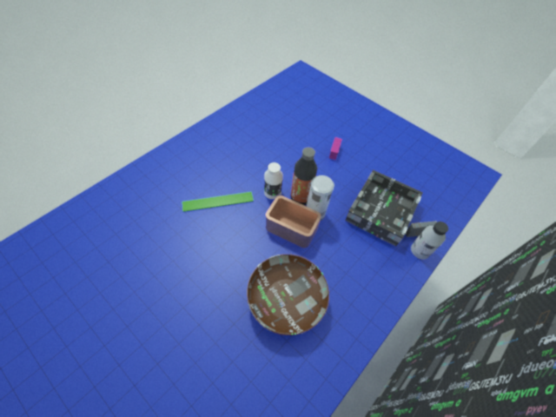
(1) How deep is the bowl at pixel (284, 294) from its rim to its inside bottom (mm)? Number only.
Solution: 47
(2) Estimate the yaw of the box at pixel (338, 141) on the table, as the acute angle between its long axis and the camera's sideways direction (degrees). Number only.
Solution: 72
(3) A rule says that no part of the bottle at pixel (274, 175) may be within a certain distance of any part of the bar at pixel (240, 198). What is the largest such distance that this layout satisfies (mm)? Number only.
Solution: 34
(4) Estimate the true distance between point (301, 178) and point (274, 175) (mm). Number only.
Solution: 74
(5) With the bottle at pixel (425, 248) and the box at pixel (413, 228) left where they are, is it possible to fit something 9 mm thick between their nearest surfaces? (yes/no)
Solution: Yes
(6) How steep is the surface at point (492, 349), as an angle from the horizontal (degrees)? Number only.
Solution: 90
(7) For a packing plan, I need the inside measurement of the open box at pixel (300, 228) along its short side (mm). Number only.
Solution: 64
